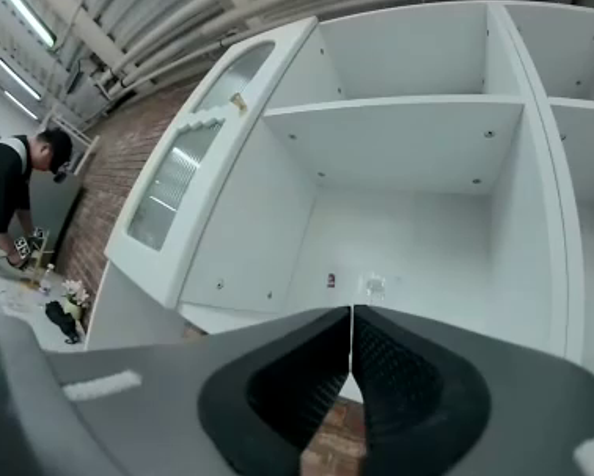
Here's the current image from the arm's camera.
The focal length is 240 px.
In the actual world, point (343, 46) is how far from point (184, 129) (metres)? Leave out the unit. 0.430
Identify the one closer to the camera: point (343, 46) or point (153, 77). point (343, 46)
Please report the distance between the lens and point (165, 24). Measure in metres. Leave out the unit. 1.169
